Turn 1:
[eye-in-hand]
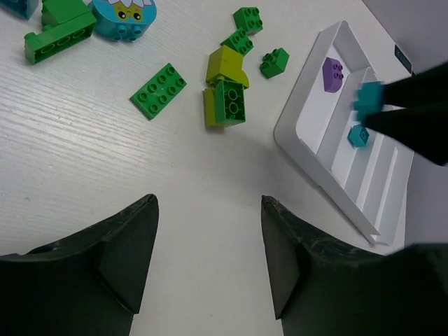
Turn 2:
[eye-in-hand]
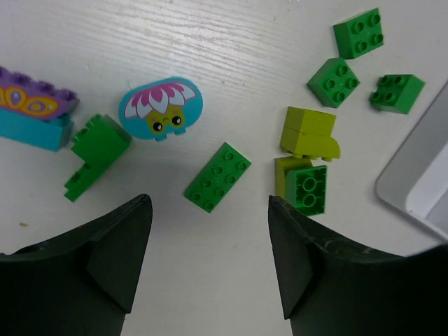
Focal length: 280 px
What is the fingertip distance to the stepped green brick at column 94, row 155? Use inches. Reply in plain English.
The gap from the gripper tips to the stepped green brick at column 94, row 155 is around 4.2 inches.
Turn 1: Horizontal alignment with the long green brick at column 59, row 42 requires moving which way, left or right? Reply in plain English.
To bring the tool in line with the long green brick at column 59, row 42, nudge it left.
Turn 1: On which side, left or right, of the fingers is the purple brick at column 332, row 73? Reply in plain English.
The side of the gripper that the purple brick at column 332, row 73 is on is the right.
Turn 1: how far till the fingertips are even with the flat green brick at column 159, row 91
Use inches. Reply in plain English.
Measured along the approach axis, the fingertips are short of the flat green brick at column 159, row 91 by 7.0 inches.
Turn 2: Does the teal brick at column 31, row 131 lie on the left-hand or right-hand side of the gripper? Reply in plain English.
To bring the tool in line with the teal brick at column 31, row 131, nudge it left.
